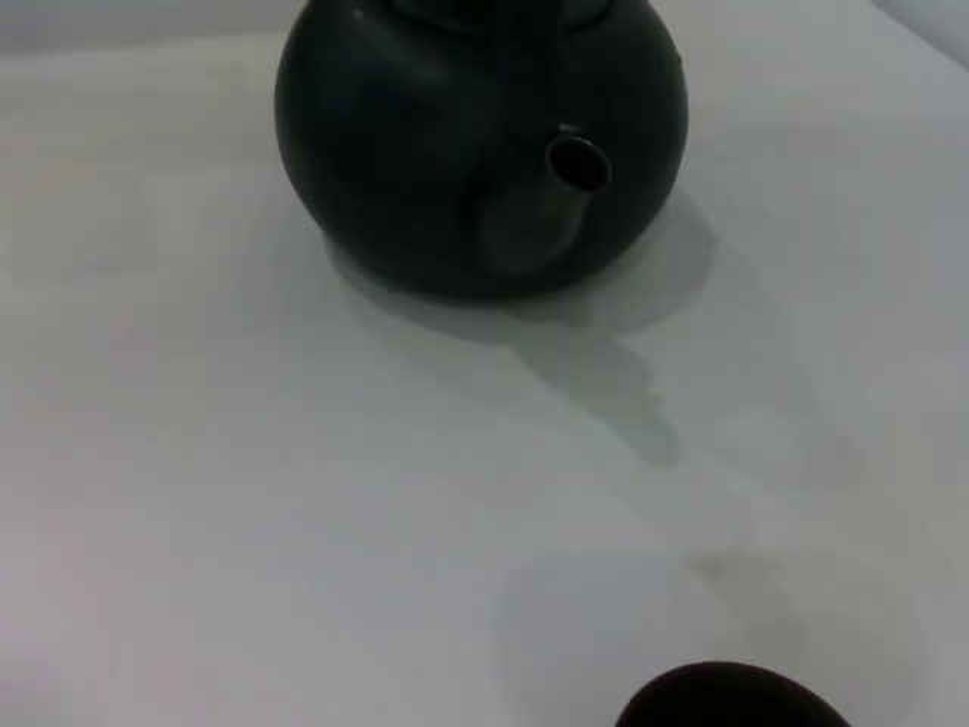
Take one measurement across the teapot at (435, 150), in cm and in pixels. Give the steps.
Real size ≈ 12.3 cm
Opposite edges: (280, 150), (683, 150)
Size in the image = 683 − 280 = 403 px
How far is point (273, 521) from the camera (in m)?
0.234
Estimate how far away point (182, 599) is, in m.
0.217
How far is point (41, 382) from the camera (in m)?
0.265
